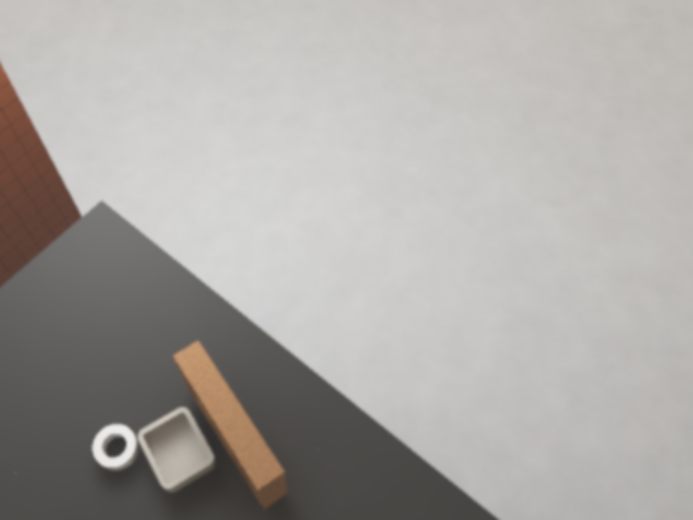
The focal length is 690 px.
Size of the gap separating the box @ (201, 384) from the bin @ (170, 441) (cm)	1.5 centimetres
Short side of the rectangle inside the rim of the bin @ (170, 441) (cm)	5.9 centimetres
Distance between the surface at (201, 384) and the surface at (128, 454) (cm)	16.1 centimetres
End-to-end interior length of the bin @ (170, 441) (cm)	7.1 centimetres
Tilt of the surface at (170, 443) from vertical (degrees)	90°
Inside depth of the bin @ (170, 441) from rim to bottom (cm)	2.1 centimetres
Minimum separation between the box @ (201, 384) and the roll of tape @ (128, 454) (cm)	8.8 centimetres
